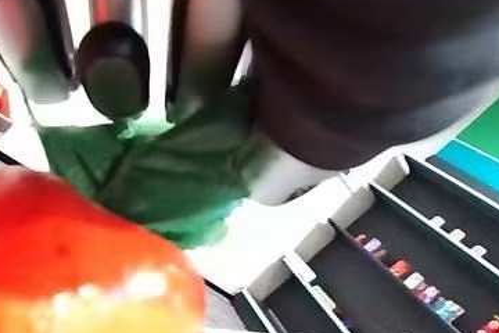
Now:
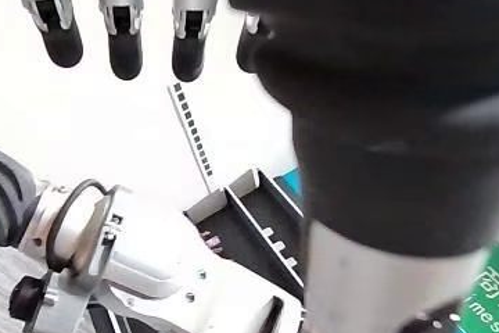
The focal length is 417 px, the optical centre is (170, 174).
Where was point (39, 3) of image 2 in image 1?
moved
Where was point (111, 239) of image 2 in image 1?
moved
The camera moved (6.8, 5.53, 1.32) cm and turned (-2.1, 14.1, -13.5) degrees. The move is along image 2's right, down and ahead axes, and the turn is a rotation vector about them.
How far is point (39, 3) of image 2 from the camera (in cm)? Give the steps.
Same point in image 1: it moved, so can't triangulate
Estimated depth ≈ 15.4 cm
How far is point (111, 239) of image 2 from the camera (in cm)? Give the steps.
Same point in image 1: it moved, so can't triangulate
Estimated depth ≈ 22.6 cm
